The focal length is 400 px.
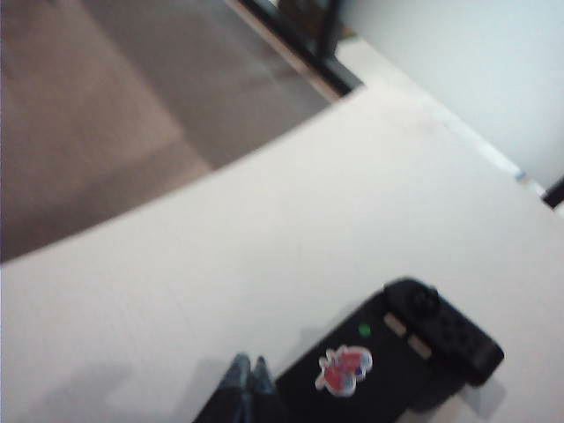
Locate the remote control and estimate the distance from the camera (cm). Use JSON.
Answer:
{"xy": [388, 371], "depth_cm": 32.1}

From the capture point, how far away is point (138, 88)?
145.5cm

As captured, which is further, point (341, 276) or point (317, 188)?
point (317, 188)

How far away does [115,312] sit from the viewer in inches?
13.03

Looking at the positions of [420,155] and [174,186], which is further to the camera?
[174,186]

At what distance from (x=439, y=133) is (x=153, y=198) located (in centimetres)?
88.9

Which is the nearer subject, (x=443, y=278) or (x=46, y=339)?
(x=46, y=339)

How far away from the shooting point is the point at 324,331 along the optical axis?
361 mm

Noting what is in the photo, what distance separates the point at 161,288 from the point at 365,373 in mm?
185

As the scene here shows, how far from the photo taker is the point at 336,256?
409mm

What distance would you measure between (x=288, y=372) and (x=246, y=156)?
1113 millimetres

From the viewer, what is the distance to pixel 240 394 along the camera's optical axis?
3.35 inches

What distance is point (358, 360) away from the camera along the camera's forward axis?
32.2 centimetres

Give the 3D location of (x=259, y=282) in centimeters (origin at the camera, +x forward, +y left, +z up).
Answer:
(37.6, 2.8, -6.6)

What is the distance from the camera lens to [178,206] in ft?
1.32

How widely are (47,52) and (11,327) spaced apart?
1508 mm

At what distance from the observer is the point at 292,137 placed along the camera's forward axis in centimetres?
49.5

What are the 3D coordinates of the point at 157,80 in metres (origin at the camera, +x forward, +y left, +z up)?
(1.495, 0.492, 0.492)
